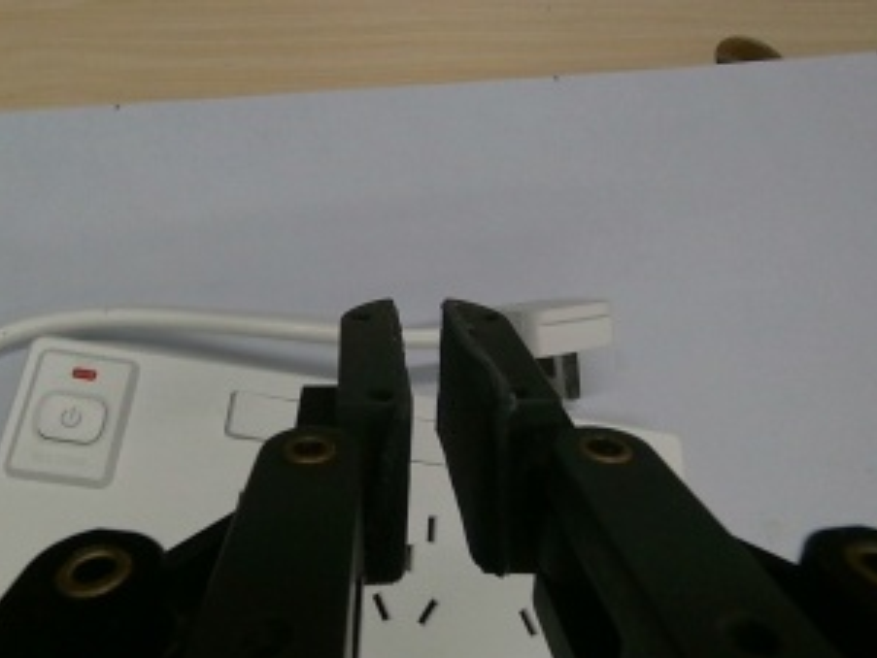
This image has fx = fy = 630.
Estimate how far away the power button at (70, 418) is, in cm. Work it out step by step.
Actual span: about 1.9 cm
Edge pixels: (38, 412), (103, 425)
Span in the image = sqrt((103 - 38)^2 + (425 - 412)^2) = 66 px
Distance from the camera = focal length * actual span / span in the image = 630 * 1.9 / 66 = 18.1 cm
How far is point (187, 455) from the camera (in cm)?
18.4
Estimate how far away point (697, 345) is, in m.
0.259
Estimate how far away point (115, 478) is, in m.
0.178
